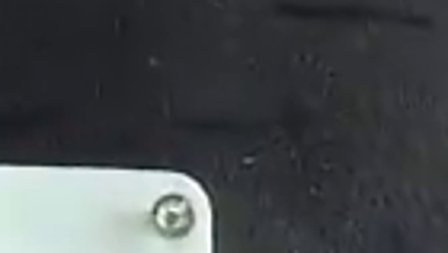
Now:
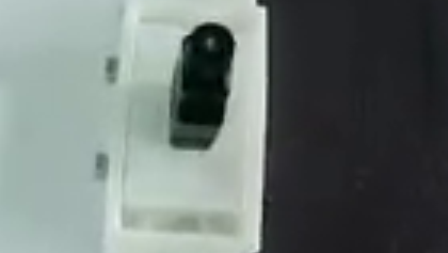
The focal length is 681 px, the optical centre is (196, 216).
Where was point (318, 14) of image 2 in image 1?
[281, 252]
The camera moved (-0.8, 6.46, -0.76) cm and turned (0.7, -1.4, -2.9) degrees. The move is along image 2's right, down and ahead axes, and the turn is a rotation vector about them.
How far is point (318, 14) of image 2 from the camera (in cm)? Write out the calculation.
Match in image 1: (281, 252)
Lens distortion: too large to triangulate
Estimated depth ≈ 16.8 cm
